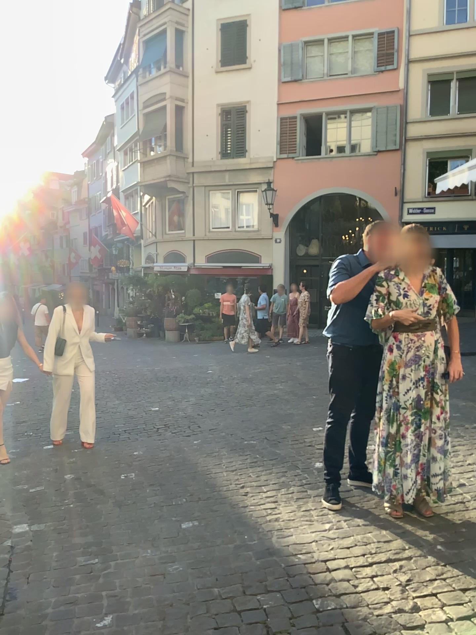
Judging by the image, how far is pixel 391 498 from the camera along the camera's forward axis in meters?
3.21

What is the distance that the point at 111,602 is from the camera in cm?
238

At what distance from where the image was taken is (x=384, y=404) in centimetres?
324

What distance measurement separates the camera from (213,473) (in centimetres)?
409

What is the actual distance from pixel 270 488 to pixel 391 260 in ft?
5.88

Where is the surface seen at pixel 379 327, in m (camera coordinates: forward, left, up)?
(3.27, -0.88, -0.10)

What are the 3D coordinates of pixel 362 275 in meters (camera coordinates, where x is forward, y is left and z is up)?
(3.26, -0.77, 0.22)

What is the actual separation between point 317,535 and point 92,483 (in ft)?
6.05

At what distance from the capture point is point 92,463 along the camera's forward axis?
4477 mm

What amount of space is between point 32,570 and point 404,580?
1853 millimetres

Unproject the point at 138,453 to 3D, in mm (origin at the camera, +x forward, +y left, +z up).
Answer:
(4688, 874, -1276)

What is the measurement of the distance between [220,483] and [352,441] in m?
1.01

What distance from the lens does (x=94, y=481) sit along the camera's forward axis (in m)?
4.03

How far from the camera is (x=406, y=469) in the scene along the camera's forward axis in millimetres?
3213

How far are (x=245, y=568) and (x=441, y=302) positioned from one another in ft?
6.20

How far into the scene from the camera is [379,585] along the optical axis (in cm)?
246

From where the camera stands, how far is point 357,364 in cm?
347
